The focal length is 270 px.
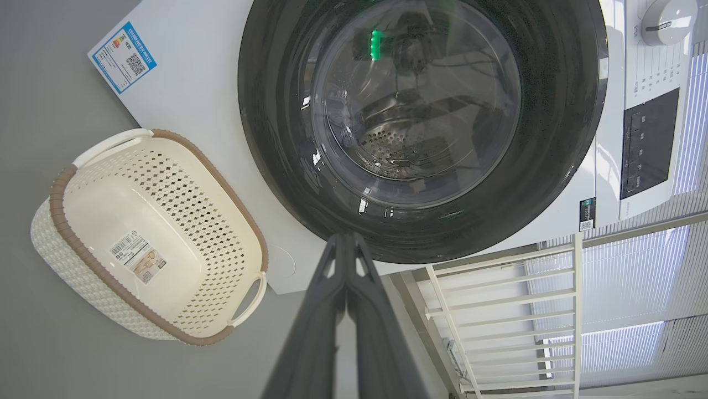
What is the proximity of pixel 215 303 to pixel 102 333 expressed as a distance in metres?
0.14

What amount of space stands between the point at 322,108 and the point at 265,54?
108 mm

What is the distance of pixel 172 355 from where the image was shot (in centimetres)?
40.7

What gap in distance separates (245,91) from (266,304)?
18.79 inches

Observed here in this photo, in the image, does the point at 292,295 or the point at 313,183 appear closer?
the point at 313,183

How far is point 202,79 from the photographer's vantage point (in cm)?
38.5

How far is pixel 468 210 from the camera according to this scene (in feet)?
1.32

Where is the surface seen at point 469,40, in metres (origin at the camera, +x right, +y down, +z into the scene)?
(0.145, -0.189, 0.328)

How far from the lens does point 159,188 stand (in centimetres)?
43.9

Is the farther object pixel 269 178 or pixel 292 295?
pixel 292 295

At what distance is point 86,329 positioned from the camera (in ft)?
1.05

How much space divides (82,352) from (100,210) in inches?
7.38

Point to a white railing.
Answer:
(498, 310)

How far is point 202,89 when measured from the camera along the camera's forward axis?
0.39m

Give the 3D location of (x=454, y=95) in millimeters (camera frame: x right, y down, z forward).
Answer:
(140, -135, 369)

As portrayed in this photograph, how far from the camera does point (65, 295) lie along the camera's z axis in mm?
312

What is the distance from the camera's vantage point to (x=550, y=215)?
41.2 cm
